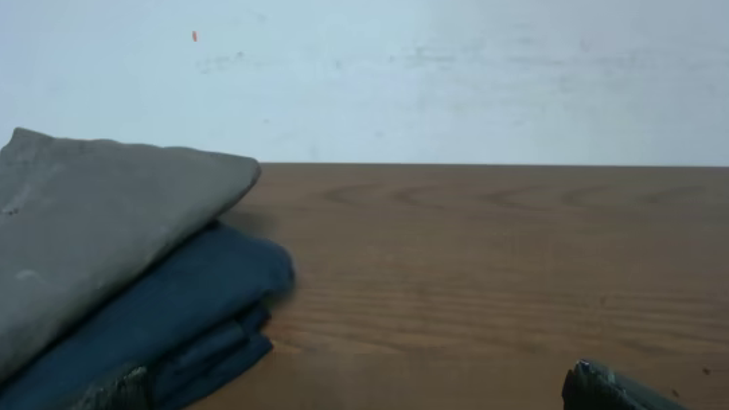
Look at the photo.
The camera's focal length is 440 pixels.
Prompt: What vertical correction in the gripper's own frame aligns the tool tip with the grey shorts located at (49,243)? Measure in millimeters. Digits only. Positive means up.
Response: -42

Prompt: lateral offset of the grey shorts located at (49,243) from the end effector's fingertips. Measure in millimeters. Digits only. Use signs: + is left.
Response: 175

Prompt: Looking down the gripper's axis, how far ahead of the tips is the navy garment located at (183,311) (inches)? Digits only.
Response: 6.0

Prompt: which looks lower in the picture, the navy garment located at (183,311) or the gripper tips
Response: the gripper tips

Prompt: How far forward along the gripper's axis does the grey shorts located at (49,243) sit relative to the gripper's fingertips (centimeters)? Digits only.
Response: 14.4

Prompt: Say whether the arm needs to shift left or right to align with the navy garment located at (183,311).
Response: left

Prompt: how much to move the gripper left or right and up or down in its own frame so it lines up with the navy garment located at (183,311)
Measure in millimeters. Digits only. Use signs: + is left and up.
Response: 111, -94

